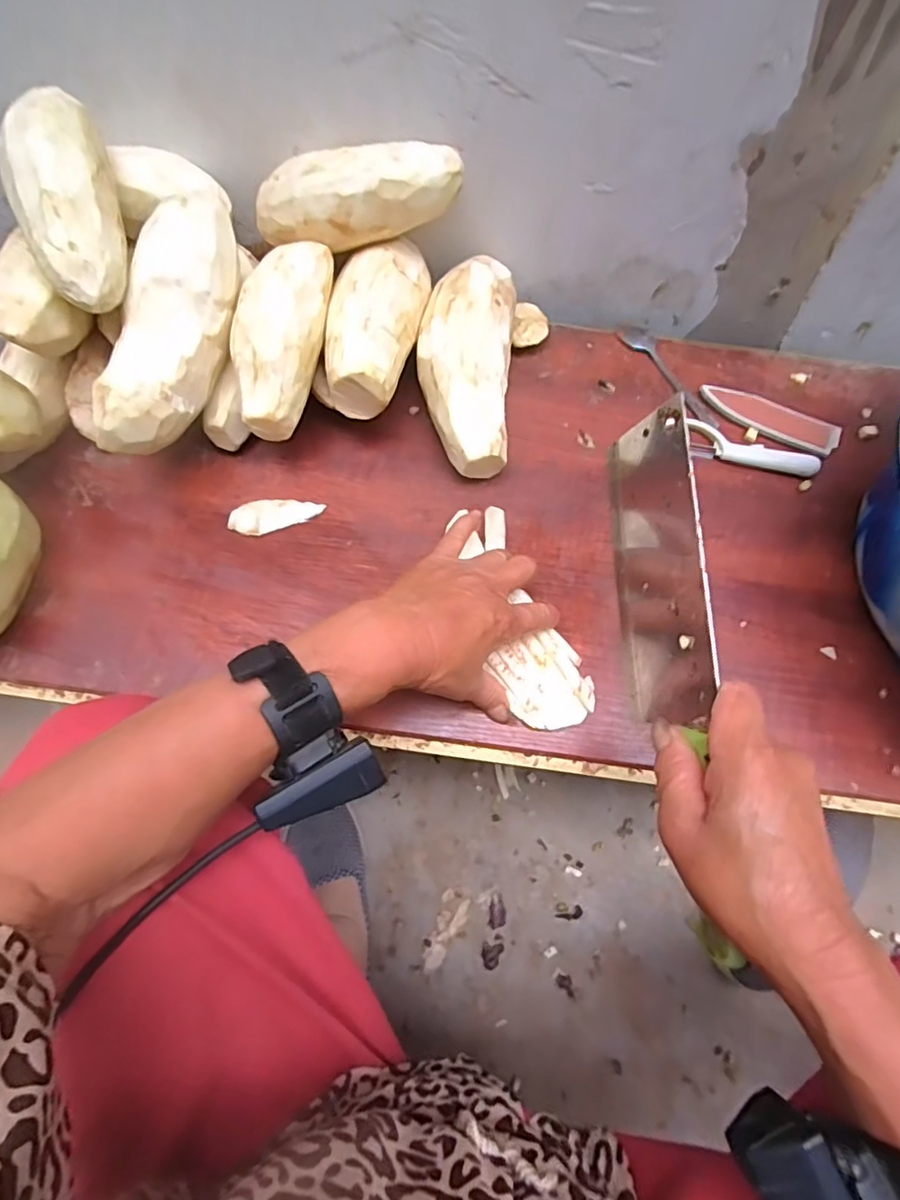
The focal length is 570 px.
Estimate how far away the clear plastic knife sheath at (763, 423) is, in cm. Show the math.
Opposite edges: (699, 393), (838, 446)
True size ≈ 12.8 cm
Apparent size = √((838 − 699)² + (446 − 393)²) = 149 px
Distance from the camera = focal length × true size ÷ apparent size = 570 × 12.8 ÷ 149 = 49.0 cm
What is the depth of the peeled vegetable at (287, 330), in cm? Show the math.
Opposite edges: (293, 243), (261, 439)
True size ≈ 14.8 cm
Apparent size = √((293 − 261)² + (439 − 243)²) = 199 px
Distance from the camera = focal length × true size ÷ apparent size = 570 × 14.8 ÷ 199 = 42.4 cm
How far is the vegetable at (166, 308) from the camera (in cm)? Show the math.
Opposite edges: (213, 194), (135, 455)
True size ≈ 19.5 cm
Apparent size = √((213 − 135)² + (455 − 194)²) = 272 px
Distance from the camera = focal length × true size ÷ apparent size = 570 × 19.5 ÷ 272 = 40.9 cm
